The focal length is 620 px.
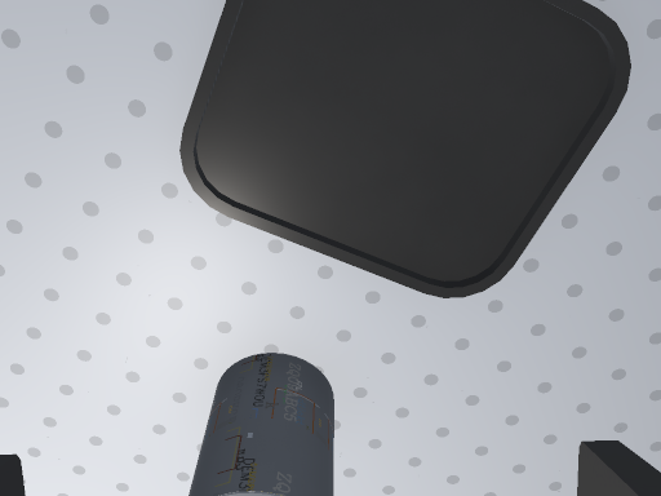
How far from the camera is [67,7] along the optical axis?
11.11 inches

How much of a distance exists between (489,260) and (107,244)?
8.27 inches

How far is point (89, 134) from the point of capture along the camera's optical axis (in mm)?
310

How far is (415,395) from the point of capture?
38.8cm

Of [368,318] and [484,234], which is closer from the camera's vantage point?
[484,234]

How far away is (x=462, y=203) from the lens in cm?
32.2

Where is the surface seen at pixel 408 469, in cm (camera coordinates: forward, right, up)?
(41.8, 5.3, -15.0)

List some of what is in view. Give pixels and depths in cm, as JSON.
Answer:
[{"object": "can", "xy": [269, 432], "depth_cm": 31.2}, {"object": "tray", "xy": [403, 127], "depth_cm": 30.4}]

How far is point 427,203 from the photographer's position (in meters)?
0.32

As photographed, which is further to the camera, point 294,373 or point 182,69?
point 294,373

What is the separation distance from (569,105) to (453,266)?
0.10 metres

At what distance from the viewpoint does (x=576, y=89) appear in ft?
0.96

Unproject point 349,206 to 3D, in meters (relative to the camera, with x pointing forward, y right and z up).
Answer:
(0.324, 0.010, 0.022)

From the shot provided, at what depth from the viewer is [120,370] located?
15.00 inches

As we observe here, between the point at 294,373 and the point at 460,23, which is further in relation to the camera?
the point at 294,373

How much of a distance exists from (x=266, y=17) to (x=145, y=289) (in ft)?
0.55

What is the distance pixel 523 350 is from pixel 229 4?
0.25m

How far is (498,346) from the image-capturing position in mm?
369
